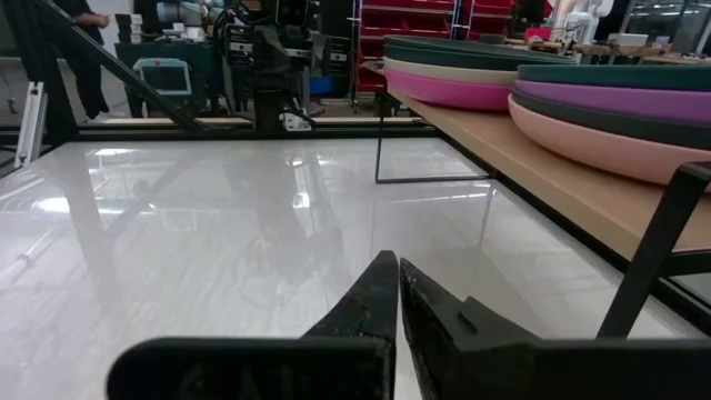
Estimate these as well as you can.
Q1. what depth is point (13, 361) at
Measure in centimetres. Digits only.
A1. 24.6

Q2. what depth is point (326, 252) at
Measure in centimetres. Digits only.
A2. 37.7

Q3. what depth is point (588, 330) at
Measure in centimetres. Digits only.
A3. 30.0

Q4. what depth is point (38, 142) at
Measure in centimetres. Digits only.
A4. 55.3

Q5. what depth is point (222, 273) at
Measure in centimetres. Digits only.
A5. 33.8

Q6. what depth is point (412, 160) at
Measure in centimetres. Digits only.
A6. 62.8

